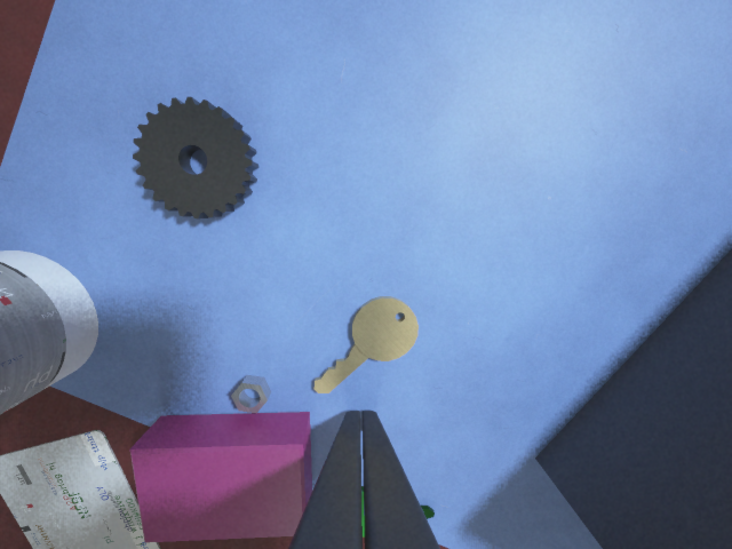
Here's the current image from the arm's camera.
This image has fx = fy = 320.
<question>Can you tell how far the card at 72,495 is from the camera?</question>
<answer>approximately 14.5 cm</answer>
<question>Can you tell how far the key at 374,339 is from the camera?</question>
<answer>approximately 13.2 cm</answer>
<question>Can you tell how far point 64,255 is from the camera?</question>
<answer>approximately 12.3 cm</answer>
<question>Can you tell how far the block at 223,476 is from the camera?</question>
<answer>approximately 12.0 cm</answer>
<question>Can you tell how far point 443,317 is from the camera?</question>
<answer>approximately 13.6 cm</answer>
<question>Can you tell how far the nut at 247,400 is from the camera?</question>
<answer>approximately 13.6 cm</answer>
